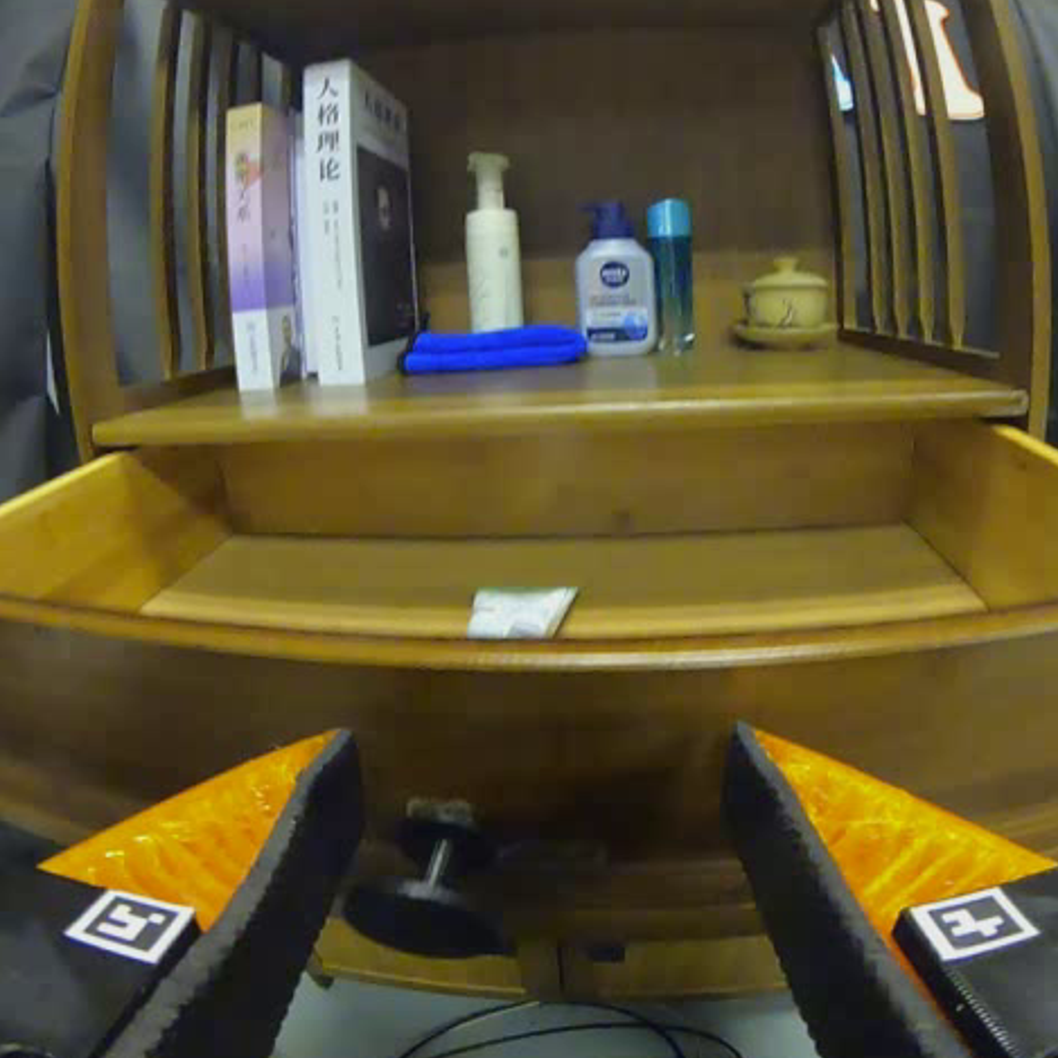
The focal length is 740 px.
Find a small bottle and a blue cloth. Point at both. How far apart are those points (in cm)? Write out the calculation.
Small bottle: at (675, 206), depth ≈ 56.4 cm
Blue cloth: at (513, 348), depth ≈ 53.4 cm
Offset across the image ≈ 19.1 cm
Depth offset = 56.4 - 53.4 = 3.0 cm
Straight-line distance = √(offset across the image² + depth offset²) = √(19.1² + 3.0²) = 19.3 cm
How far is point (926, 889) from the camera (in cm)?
7.5
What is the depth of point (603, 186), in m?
0.654
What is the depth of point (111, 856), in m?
0.080
